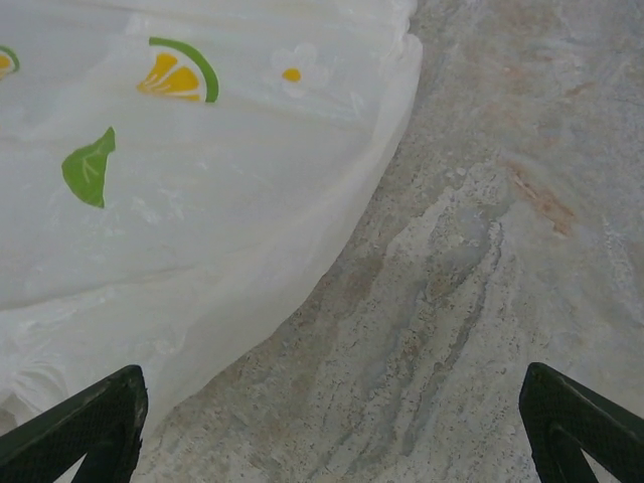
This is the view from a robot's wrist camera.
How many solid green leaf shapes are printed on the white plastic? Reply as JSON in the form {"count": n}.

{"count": 1}

For this image, determine the depth of pixel [48, 17]. Answer in meters.

Approximately 0.315 m.

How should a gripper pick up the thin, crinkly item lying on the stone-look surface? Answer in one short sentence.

Pinch a loose fold or edge gently and lift slowly so the thin plastic doesn't tear.

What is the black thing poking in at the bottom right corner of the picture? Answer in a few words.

a gripper finger

How far does the camera sit from the bag at [171, 191]? Answer in meters.

Close to 0.197 m.

